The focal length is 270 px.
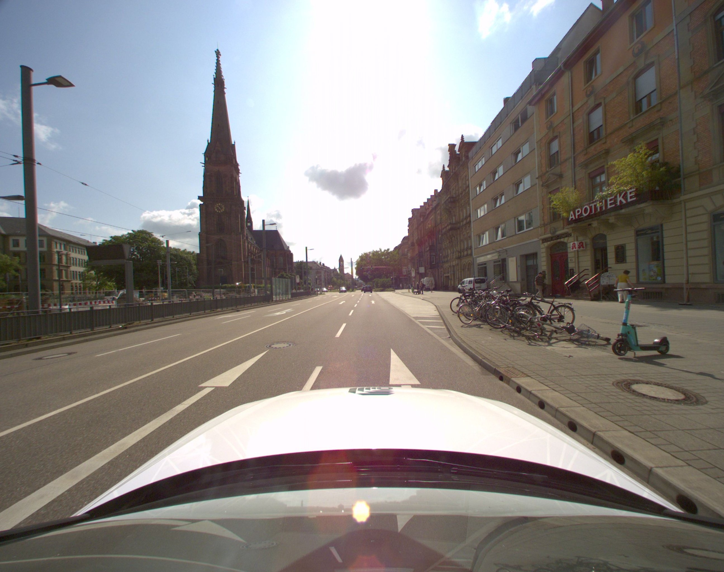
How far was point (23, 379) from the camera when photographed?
521 cm

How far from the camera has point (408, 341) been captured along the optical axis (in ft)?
23.9

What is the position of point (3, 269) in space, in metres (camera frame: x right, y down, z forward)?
(-77.74, -3.18, 57.85)

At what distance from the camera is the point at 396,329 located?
9245 mm

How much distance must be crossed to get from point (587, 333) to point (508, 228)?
74.4 ft

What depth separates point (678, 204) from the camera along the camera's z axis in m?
11.9

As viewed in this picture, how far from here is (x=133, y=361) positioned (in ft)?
19.6

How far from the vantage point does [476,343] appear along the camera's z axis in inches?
251

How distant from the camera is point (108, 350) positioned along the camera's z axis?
760cm

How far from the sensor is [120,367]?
5.61 m

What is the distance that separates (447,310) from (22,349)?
15246mm

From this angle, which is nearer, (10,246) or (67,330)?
(67,330)

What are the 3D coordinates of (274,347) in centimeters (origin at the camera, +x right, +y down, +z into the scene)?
(-233, 158, 683)

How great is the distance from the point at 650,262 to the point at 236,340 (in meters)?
19.1

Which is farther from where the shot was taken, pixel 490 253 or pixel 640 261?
pixel 490 253

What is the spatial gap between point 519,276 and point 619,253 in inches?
390

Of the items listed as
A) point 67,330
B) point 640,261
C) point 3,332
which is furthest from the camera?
point 640,261

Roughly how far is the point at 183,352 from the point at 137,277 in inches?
3216

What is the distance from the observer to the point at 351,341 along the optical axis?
734 centimetres

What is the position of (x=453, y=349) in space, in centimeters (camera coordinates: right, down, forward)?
(206, 153, 646)

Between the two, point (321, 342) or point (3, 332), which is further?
point (3, 332)

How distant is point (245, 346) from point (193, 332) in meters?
4.74

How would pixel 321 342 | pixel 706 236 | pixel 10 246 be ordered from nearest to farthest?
1. pixel 321 342
2. pixel 706 236
3. pixel 10 246
